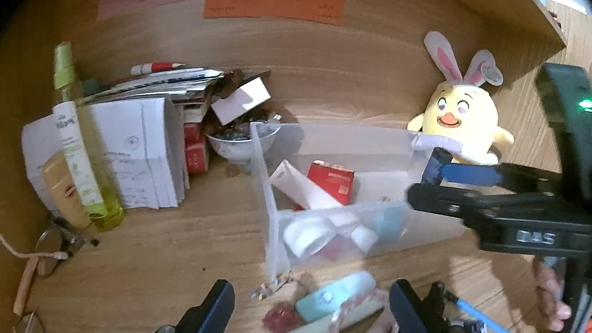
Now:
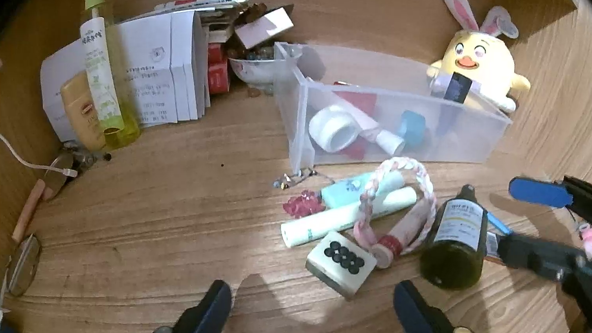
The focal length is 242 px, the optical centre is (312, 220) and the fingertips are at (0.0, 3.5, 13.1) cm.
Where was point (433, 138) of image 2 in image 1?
[410, 227]
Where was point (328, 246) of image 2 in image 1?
out of view
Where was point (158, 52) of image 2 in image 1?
[133, 140]
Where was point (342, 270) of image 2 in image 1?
out of view
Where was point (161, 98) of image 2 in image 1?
[141, 185]
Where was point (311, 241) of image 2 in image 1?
out of view
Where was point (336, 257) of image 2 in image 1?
out of view
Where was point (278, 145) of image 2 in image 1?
[256, 245]
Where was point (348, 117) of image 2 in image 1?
[322, 226]
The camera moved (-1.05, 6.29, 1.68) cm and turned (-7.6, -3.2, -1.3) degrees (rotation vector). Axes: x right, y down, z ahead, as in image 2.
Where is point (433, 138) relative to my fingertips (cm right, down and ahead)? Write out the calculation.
Same point in image 1: (410, 227)
Lens distortion: too large to triangulate
Depth by eye ~ 20.5 cm
Right of the camera ~ 11.8 cm
Down from the camera ~ -7.9 cm
Offset = (right, down, depth) - fingertips = (11.8, -7.9, 20.5) - (0.0, 3.5, 13.1) = (11.8, -11.4, 7.4) cm
Between the fingers? no
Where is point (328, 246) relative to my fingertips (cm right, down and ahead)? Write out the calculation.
Same point in image 1: out of view, so can't triangulate
Depth by eye ~ 13.7 cm
Right of the camera = (x - centre x) * depth / focal length = (328 - 312) * 13.7 / 242 = 0.9 cm
Down from the camera = (y - centre y) * depth / focal length = (246 - 220) * 13.7 / 242 = 1.5 cm
Offset = (right, down, depth) - fingertips = (0.9, 1.5, 13.7) - (0.0, 3.5, 13.1) = (0.9, -2.0, 0.6) cm
Between the fingers? maybe
